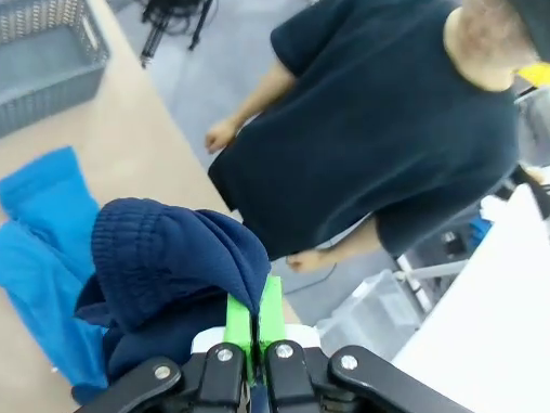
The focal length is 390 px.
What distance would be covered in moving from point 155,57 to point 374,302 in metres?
1.671

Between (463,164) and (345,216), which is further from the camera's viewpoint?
(345,216)

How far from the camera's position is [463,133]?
1.831 feet

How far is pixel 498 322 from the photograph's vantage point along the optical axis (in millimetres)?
1130

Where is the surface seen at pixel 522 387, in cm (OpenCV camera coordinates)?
(90.1, 66.0, 112.8)

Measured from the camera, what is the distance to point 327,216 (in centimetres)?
79.6

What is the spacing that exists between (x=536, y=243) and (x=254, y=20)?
1931mm

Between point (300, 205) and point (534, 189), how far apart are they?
8.010ft

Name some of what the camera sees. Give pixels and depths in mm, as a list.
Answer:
- navy shirt (169, 261): 139 mm

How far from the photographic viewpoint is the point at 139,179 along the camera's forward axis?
0.703 m

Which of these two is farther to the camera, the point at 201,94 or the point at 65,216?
the point at 201,94

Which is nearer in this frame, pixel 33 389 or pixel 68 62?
pixel 33 389

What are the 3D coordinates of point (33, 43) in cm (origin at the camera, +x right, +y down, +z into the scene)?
(-49.5, -33.1, 65.0)

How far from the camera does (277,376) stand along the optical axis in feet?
0.298

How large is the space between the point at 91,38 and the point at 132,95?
5.82 inches

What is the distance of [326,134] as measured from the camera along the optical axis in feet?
2.300

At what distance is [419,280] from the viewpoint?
221.6 centimetres

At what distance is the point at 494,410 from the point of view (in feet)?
3.336
